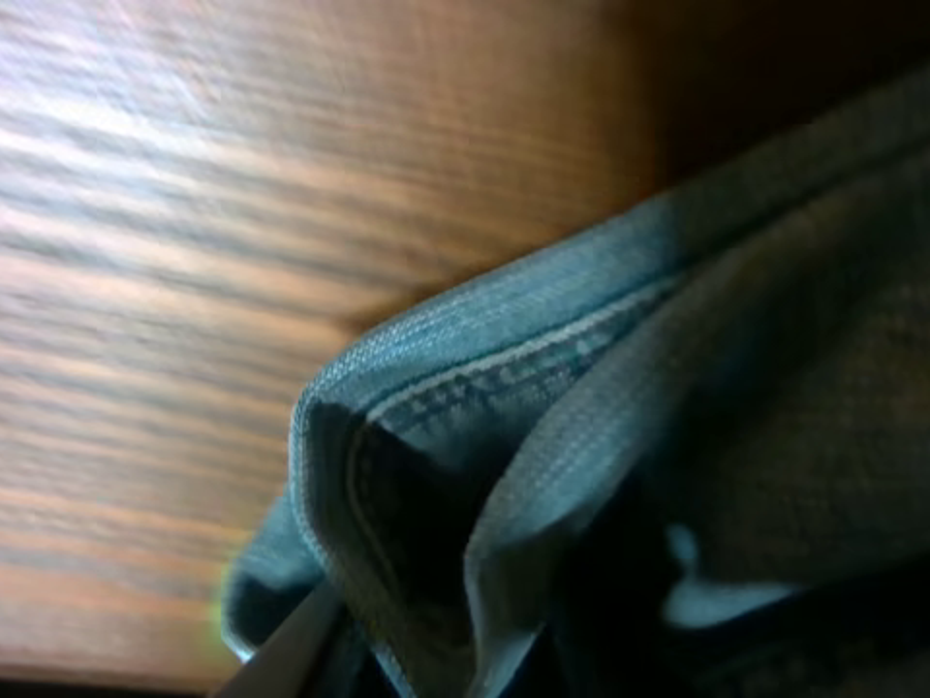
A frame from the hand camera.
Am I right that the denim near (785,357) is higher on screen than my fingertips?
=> Yes.
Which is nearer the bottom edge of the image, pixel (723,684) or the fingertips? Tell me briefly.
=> Pixel (723,684) is closer to the bottom edge than the fingertips.
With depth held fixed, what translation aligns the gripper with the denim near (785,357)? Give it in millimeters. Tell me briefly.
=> 39 mm right and 38 mm up should do it.
